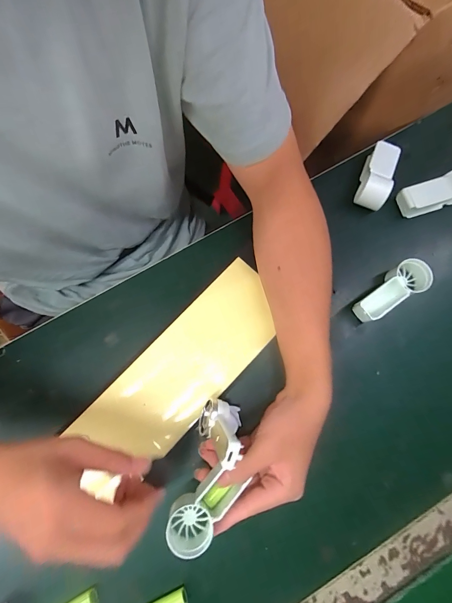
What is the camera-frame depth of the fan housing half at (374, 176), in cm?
38.3
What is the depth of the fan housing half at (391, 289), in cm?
35.9
